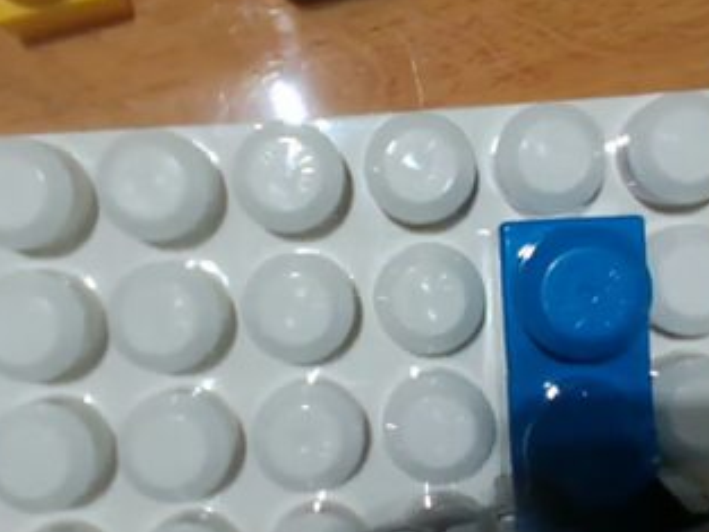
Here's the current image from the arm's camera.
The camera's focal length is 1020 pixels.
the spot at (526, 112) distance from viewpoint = 9.5 inches
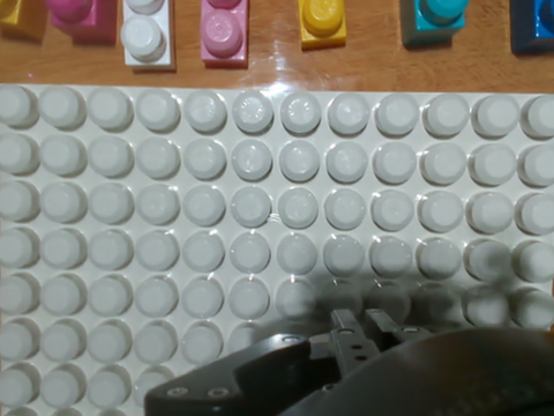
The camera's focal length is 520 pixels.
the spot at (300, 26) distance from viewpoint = 14.1 inches
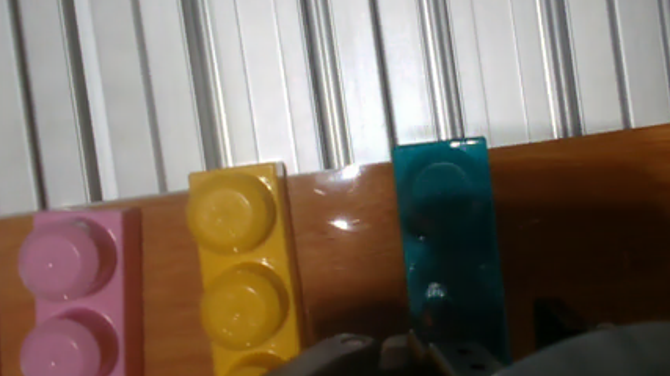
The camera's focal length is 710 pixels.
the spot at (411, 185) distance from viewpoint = 9.2 inches
